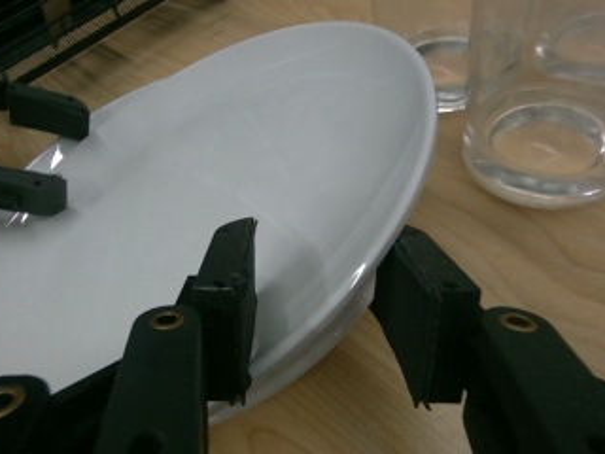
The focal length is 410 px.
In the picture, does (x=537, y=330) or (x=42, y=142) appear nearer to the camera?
(x=537, y=330)

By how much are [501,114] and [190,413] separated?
0.157 m

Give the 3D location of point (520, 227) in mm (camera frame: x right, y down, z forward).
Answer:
(84, 0, 163)

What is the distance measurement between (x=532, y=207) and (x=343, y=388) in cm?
10.3

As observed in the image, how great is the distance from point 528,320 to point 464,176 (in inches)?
4.91

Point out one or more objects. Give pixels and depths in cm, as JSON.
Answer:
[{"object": "white plate", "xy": [212, 171], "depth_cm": 19.7}]

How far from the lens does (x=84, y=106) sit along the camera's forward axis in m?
0.215

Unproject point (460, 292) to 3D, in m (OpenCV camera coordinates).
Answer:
(0.026, 0.011, 0.070)

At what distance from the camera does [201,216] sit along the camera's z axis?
0.183 metres

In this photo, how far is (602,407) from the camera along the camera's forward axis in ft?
0.172

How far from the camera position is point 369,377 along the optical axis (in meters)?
0.139

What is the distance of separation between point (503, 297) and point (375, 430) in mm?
64

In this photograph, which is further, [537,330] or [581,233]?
[581,233]

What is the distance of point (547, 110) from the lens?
6.04 inches

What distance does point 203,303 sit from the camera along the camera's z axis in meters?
0.071

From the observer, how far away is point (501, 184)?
6.64 inches

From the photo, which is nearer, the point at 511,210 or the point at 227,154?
the point at 511,210

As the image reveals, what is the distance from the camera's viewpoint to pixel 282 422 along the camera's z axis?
0.136 metres
